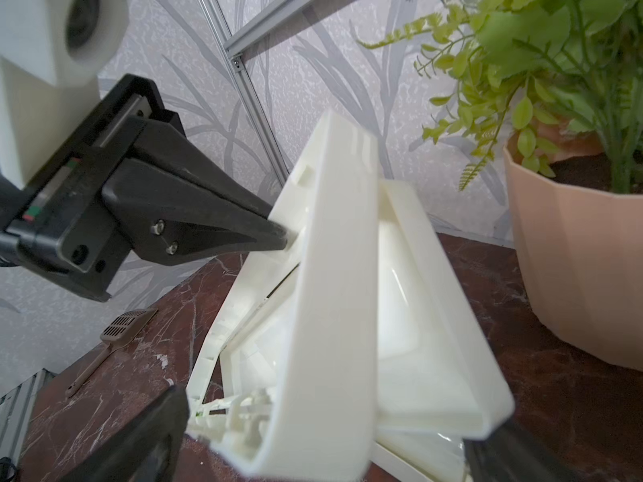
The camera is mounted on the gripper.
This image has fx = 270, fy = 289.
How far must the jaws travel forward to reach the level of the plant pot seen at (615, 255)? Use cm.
9.6 cm in the pointing direction.

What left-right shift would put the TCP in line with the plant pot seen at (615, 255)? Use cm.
19.5 cm right, more or less.

